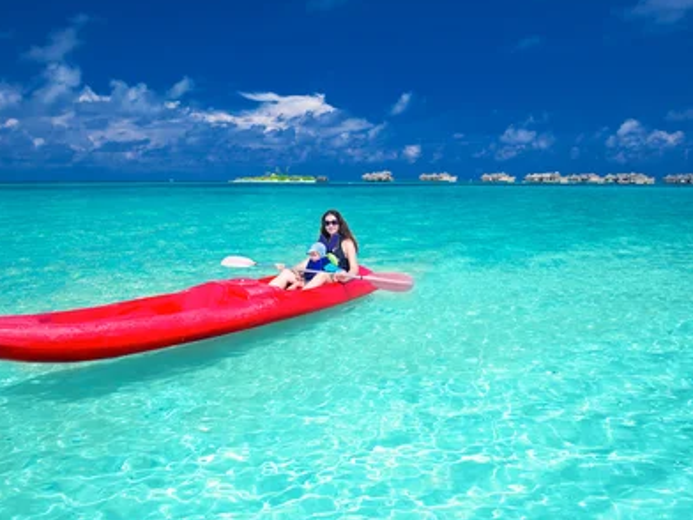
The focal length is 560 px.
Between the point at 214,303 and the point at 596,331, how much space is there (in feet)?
18.4

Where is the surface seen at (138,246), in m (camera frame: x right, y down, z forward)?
(-6.85, -0.43, 18.48)

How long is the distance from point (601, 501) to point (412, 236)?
18713 millimetres

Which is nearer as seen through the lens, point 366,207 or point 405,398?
point 405,398

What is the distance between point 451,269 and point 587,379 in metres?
7.61

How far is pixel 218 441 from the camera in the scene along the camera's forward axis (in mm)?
5138

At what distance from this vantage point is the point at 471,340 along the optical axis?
26.4 feet

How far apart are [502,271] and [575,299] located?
3.24m

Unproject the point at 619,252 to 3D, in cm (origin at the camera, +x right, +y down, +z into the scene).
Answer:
(839, -24, 1739)

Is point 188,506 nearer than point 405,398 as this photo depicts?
Yes

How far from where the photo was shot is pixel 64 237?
20943mm

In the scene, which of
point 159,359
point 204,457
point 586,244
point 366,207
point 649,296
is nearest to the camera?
point 204,457

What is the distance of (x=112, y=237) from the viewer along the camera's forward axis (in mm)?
21023

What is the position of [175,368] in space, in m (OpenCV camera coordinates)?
(-2.09, 1.33, 6.88)

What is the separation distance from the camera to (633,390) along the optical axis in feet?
20.5

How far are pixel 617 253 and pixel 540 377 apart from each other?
1200 centimetres

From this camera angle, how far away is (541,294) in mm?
11024

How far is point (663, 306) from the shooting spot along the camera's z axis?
9901mm

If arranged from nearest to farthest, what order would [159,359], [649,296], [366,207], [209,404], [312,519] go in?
[312,519]
[209,404]
[159,359]
[649,296]
[366,207]

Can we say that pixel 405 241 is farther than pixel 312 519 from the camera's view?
Yes

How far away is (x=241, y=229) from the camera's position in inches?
1005

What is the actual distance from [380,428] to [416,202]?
5014cm

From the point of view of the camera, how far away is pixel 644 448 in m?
4.99
